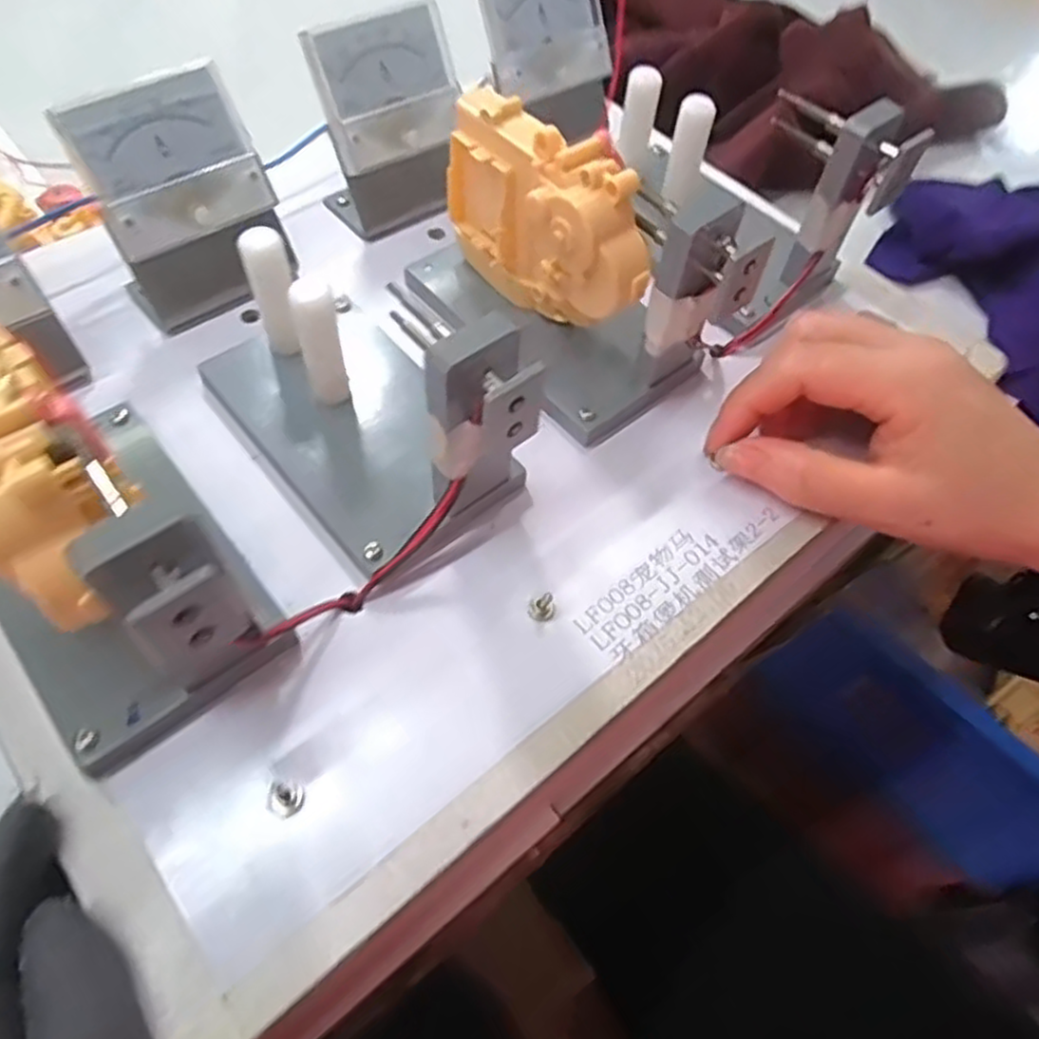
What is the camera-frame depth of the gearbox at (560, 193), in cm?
28.6
